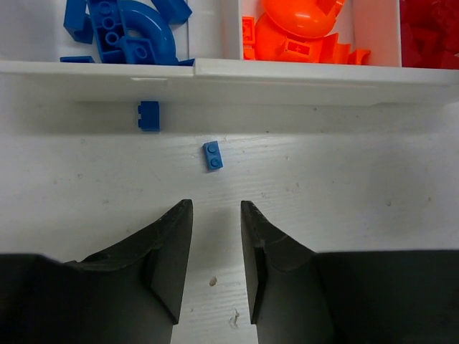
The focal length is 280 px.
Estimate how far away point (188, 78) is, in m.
0.11
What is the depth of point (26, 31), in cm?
14.9
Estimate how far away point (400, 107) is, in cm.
19.0
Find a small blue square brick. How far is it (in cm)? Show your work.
Pixel: (212, 155)
Opposite edges: (209, 142), (216, 169)
Size in pixels = sqrt((216 - 209)**2 + (169 - 142)**2) = 28 px
Actual size ~ 1.6 cm
Distance = focal length * actual size / size in pixels = 280 * 1.6 / 28 = 16.0 cm
